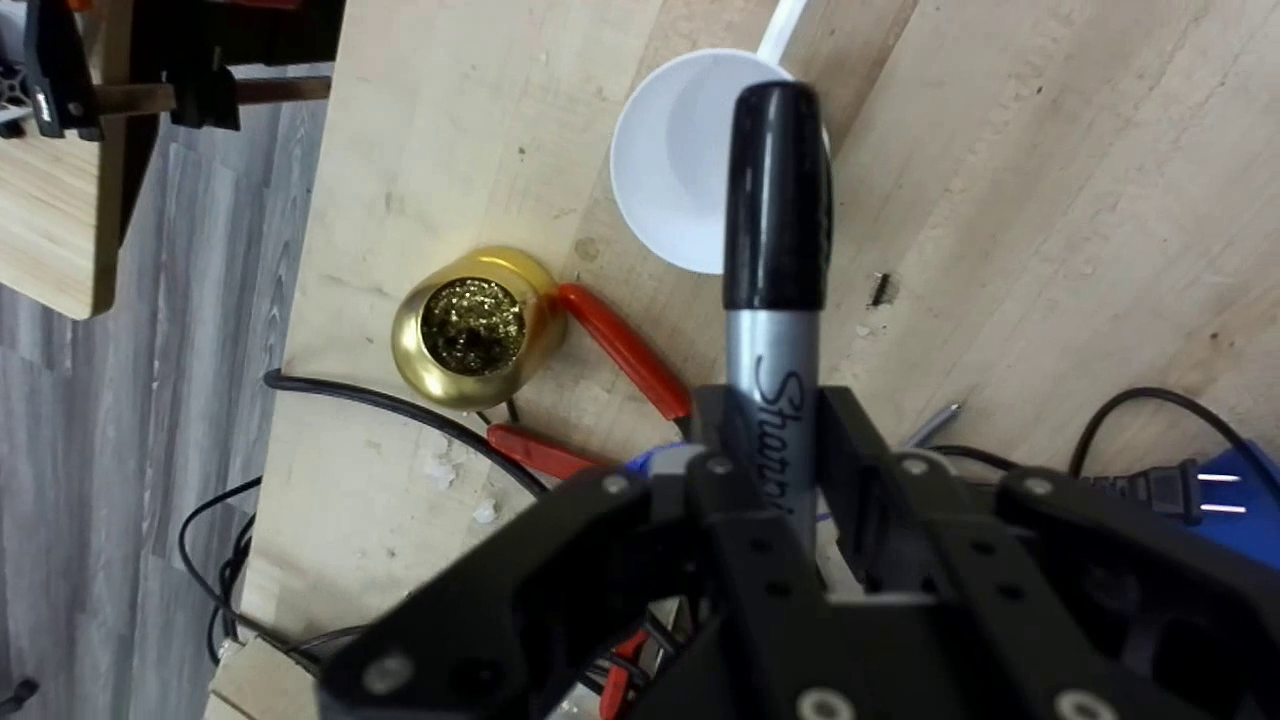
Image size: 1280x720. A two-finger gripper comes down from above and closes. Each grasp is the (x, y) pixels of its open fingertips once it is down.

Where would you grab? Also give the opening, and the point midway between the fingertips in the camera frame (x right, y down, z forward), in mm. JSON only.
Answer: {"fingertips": [[434, 380], [434, 433]], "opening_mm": 35, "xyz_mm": [-118, 26, 412]}

